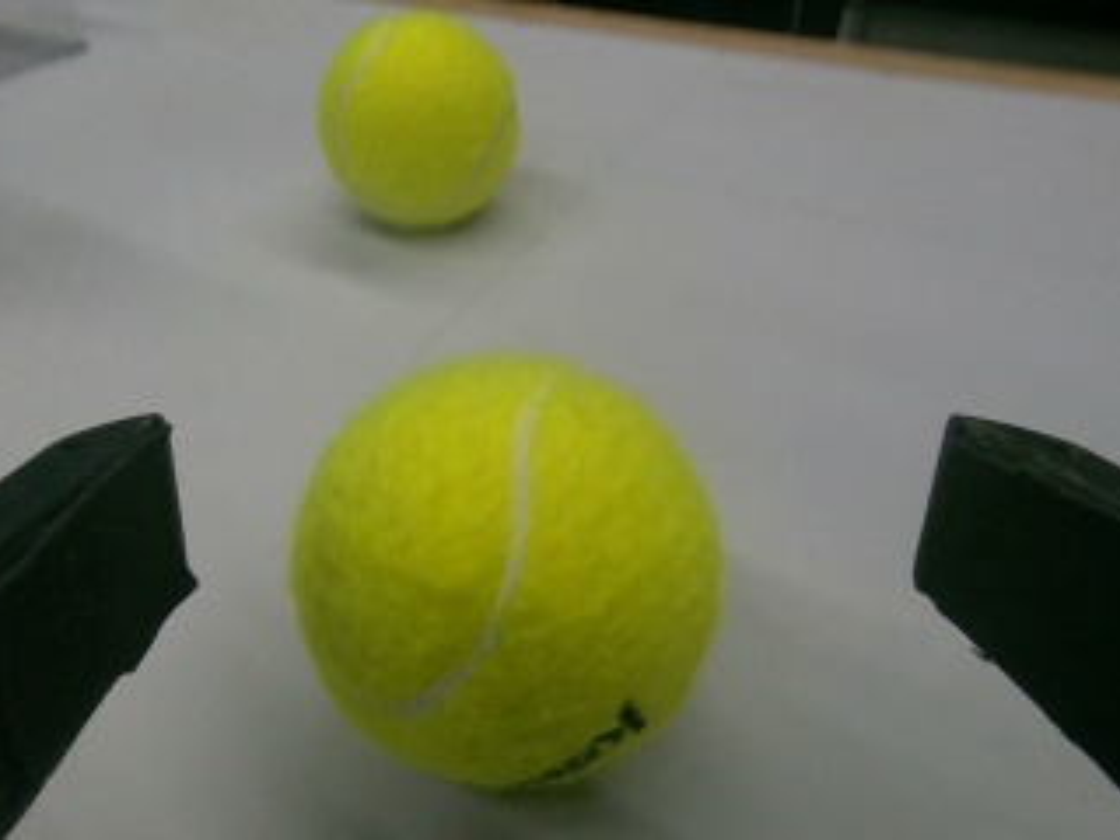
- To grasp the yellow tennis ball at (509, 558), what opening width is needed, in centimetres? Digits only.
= 5.8
